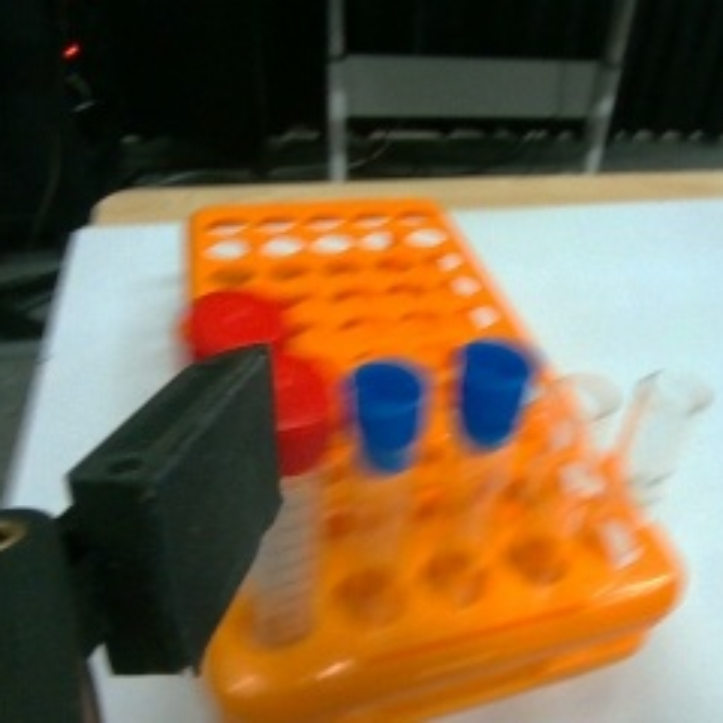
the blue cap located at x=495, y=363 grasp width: 12 mm
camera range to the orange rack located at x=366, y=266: 290 mm
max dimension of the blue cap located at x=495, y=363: 22 mm
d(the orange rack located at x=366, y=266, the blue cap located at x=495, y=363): 170 mm
